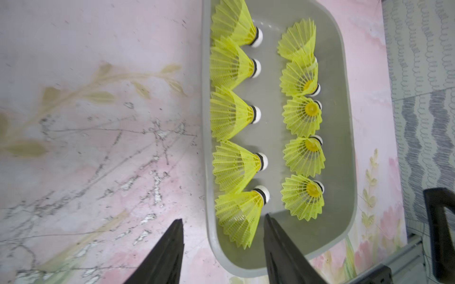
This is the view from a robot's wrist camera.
(1) Give me the fingertip distance to the shuttlecock @ 304,155.
Solution: Approximately 222 mm
